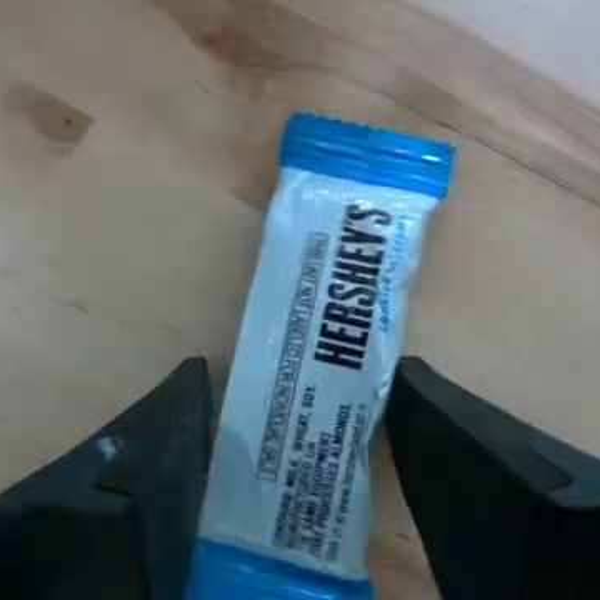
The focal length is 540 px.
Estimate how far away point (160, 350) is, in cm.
11.0
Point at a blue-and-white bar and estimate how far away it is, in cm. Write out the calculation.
Pixel: (329, 357)
Edges: (236, 354), (390, 383)
Size in pixels = sqrt((390 - 236)**2 + (383 - 354)**2) = 157 px
Real size ~ 2.8 cm
Depth = focal length * real size / size in pixels = 540 * 2.8 / 157 = 9.6 cm
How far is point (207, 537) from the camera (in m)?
0.092
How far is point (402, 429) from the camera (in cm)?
9.7
